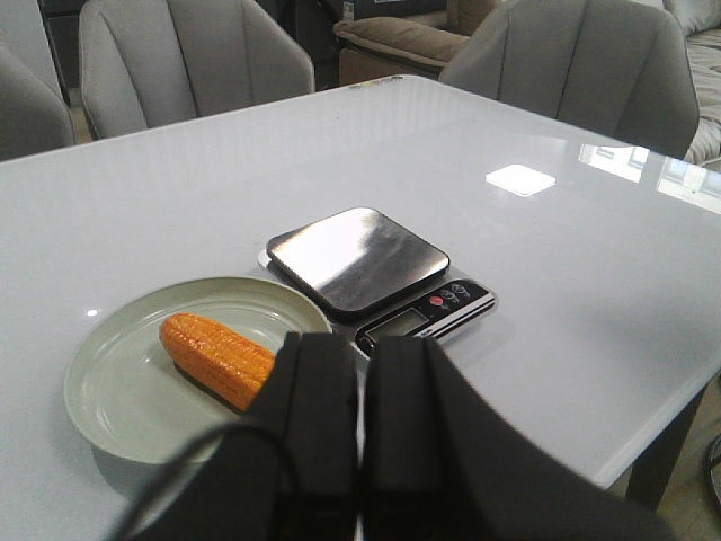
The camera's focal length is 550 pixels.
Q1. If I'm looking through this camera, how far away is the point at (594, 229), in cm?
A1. 65 centimetres

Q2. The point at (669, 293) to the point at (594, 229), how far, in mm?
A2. 123 millimetres

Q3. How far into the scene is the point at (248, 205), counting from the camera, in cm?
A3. 68 centimetres

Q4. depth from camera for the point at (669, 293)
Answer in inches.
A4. 22 inches

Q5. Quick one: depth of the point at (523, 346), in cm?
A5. 48 centimetres

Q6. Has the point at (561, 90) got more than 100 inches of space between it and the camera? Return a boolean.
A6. False

